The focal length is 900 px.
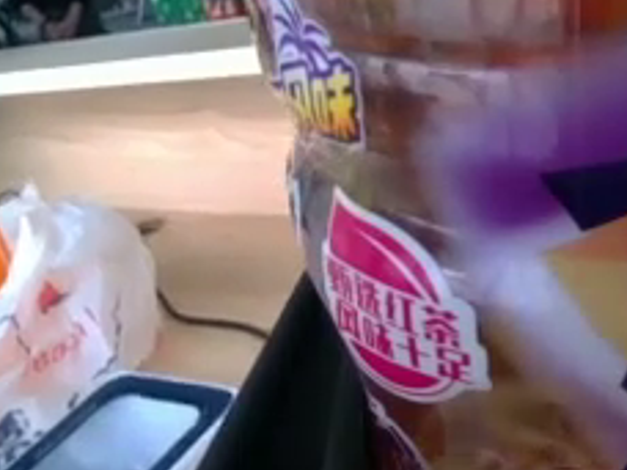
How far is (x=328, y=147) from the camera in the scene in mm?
71

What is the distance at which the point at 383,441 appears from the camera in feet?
0.293

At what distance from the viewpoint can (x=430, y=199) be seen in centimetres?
6.6

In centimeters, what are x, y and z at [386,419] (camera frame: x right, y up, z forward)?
(0.7, -1.8, 8.6)

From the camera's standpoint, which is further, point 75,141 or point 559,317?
point 75,141

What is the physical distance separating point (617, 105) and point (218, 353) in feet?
1.926

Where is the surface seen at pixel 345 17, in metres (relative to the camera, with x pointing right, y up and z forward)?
(0.002, 0.015, 0.063)

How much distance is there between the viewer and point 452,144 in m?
0.062

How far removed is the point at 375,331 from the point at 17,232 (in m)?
0.577

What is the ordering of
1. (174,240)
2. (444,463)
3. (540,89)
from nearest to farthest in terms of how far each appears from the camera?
(540,89) → (444,463) → (174,240)

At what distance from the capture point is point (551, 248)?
0.212 ft

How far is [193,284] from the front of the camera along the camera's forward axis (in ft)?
2.520

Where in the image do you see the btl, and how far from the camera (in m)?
(617, 237), 0.063 m

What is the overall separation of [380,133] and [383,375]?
25 millimetres

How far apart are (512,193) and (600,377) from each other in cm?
1.9

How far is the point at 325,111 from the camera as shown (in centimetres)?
6.9

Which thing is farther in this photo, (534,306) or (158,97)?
(158,97)

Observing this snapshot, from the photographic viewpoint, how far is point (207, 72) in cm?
68.0
